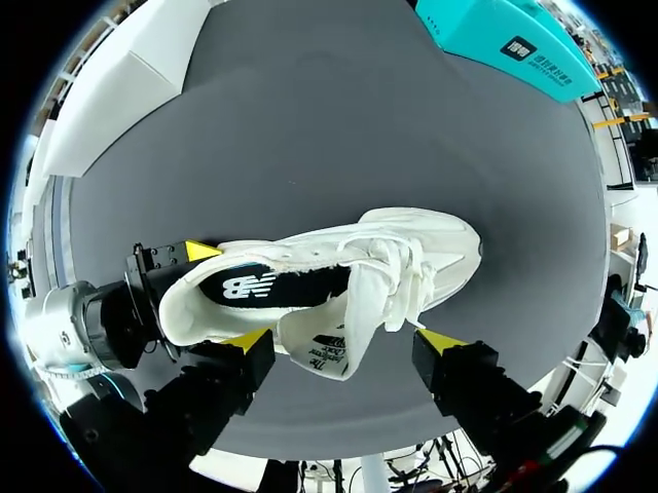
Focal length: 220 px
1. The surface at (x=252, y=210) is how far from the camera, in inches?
8.4in
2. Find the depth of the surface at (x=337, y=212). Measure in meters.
0.220m
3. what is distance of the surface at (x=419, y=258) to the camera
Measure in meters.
0.152m
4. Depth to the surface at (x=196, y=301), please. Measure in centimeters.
15.7cm
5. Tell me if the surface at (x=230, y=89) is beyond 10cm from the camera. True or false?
True
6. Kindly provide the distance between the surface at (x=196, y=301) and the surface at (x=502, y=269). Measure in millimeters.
364mm
